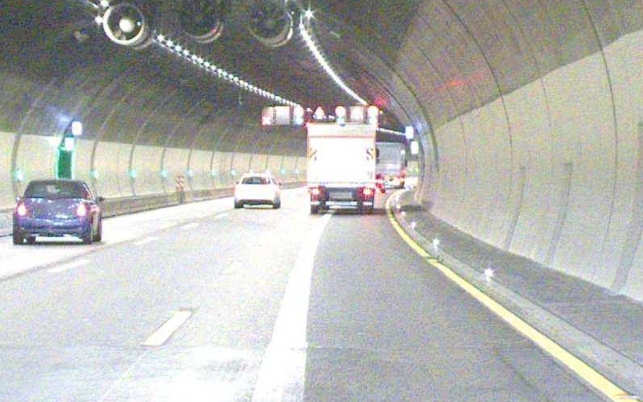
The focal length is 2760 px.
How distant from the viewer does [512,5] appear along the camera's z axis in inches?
1844

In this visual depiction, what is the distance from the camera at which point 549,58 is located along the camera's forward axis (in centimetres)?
4627

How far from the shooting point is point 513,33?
167ft

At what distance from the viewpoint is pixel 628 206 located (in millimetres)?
35747

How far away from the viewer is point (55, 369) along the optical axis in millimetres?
20632

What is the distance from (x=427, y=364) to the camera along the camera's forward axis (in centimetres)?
2175

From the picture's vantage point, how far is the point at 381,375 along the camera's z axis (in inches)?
803

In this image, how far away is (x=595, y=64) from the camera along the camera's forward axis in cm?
3877

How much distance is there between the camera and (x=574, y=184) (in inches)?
1740
